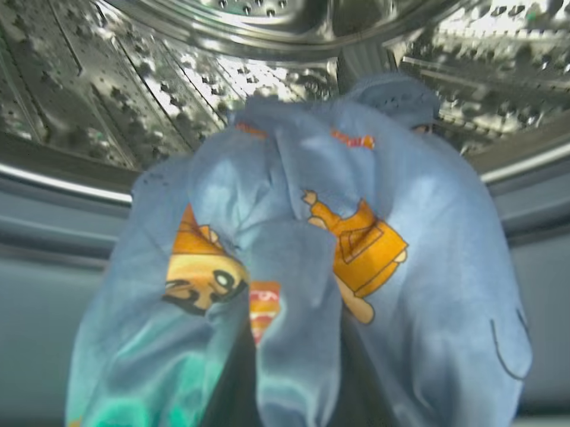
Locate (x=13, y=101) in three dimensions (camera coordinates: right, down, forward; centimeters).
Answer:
(-20.3, -8.5, 22.2)

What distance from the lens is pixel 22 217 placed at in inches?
4.59

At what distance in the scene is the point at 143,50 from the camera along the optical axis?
30.7cm

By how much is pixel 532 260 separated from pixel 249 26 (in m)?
0.36

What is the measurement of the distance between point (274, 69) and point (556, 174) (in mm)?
306

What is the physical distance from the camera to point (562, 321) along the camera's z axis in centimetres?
8.5

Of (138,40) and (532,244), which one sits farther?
(138,40)

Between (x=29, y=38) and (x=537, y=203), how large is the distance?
1.180 feet

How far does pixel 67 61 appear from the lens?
0.840 ft

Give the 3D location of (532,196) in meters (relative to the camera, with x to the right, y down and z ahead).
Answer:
(0.098, -0.007, 0.107)

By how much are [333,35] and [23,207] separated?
34.6cm

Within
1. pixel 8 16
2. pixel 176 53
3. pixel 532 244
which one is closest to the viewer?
pixel 532 244

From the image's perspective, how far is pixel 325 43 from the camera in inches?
13.55

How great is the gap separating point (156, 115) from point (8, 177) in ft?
0.64

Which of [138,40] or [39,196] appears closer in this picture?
[39,196]

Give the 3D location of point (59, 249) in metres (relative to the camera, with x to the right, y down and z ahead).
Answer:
(-0.089, 0.014, 0.120)

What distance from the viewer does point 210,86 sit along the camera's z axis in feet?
1.07

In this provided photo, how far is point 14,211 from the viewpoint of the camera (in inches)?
4.56

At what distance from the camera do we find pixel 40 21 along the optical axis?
0.24m

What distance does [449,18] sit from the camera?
0.28m

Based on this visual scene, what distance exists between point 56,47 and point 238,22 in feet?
0.59

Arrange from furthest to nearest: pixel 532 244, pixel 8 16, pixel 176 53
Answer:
pixel 176 53 → pixel 8 16 → pixel 532 244
